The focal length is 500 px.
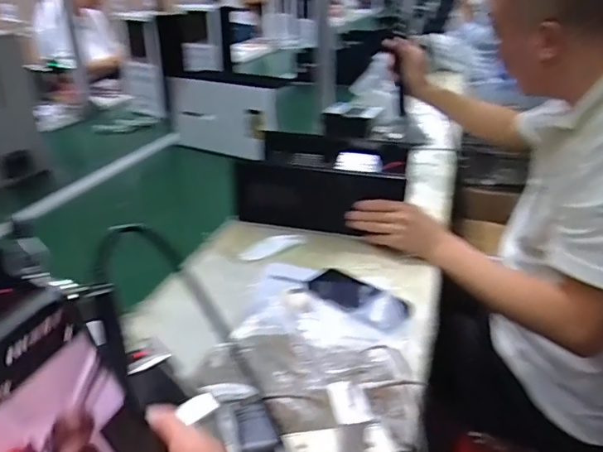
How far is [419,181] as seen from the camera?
1.201 m

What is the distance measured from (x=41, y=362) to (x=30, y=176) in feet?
4.039

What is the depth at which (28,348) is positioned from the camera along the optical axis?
0.557 feet

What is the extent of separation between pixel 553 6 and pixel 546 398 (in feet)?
1.981

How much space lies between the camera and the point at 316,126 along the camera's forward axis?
1568 mm

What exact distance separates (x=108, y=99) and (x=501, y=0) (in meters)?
1.364

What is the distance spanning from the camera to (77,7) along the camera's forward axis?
85.34 inches

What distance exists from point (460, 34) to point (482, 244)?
1236 mm

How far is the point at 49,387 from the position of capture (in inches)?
6.92

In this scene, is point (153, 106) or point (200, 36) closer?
point (153, 106)

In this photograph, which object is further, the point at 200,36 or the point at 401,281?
the point at 200,36

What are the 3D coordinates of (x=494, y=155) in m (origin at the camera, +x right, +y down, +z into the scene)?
(0.704, -0.259, 1.834)

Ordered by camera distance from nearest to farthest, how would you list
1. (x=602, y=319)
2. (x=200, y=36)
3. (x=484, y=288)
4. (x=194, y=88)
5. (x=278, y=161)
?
(x=602, y=319) < (x=484, y=288) < (x=278, y=161) < (x=194, y=88) < (x=200, y=36)

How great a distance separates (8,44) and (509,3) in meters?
1.040

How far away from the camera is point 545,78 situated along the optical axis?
81.0 cm

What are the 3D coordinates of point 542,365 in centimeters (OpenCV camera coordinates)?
(38.9, 22.6, 81.1)

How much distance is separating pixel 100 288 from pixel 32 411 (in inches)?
6.83

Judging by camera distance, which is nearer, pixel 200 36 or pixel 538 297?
pixel 538 297

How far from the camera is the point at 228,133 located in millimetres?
1334

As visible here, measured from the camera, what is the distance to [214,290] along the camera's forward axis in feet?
2.567

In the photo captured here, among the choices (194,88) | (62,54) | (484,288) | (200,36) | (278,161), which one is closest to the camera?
(484,288)

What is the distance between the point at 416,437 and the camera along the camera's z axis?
549mm

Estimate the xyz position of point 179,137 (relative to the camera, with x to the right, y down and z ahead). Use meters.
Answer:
(-0.350, -0.252, 1.409)
